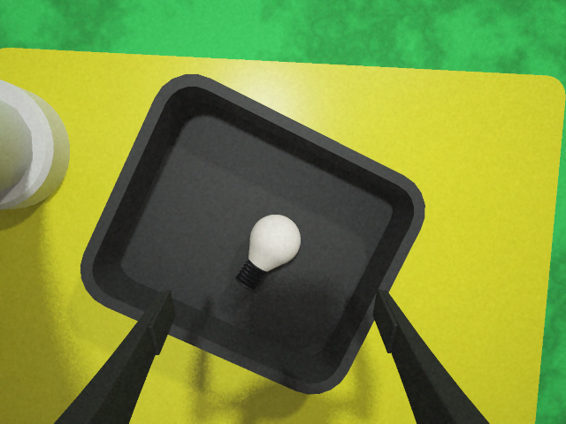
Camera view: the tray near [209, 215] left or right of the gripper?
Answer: left
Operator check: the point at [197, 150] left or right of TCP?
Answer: left
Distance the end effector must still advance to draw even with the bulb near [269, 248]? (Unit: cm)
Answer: 5.4
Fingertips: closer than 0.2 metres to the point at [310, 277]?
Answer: Yes.
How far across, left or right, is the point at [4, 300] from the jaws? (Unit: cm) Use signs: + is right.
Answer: -20.7
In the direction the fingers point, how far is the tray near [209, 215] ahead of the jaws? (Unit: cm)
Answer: 9.3
